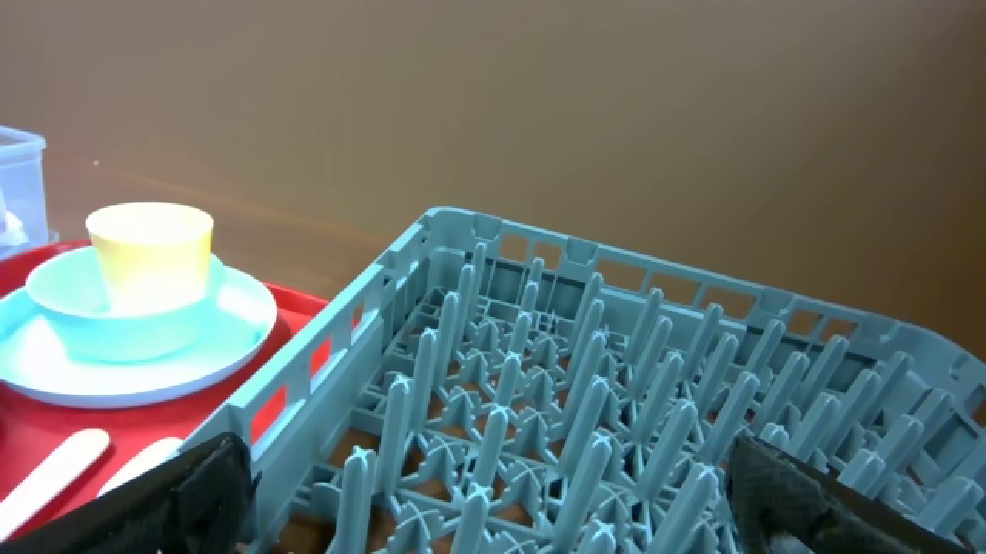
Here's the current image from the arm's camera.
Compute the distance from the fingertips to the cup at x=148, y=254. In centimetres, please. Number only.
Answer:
32.8
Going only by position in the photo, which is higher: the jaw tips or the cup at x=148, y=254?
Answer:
the cup at x=148, y=254
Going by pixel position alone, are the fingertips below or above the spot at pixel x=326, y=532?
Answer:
above
